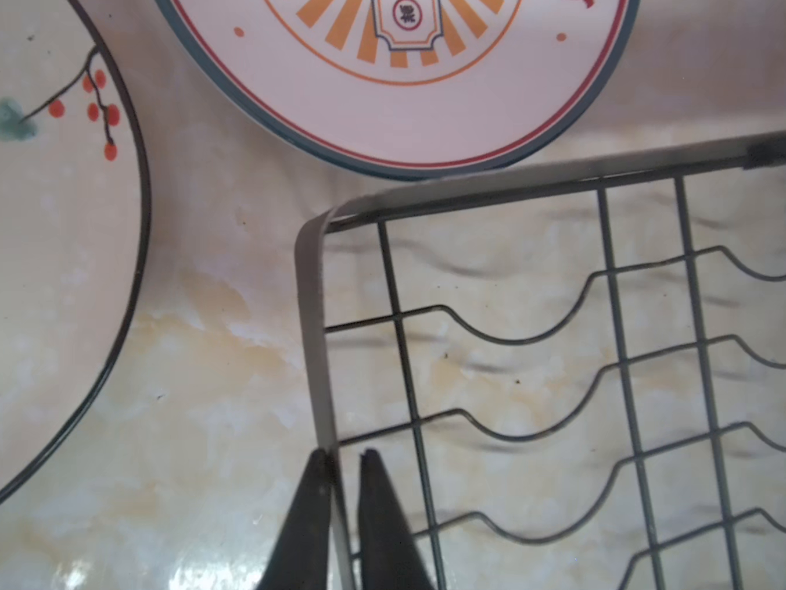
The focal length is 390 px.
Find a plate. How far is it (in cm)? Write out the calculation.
Pixel: (412, 35)
Edge pixels: (180, 39), (625, 39)
Span in pixels = 625 - 180 = 445 px
True span ≈ 17.0 cm
Depth = focal length * true span / span in pixels = 390 * 17.0 / 445 = 14.9 cm
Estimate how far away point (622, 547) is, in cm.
17.2
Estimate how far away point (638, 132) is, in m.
0.184
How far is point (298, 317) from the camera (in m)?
0.153
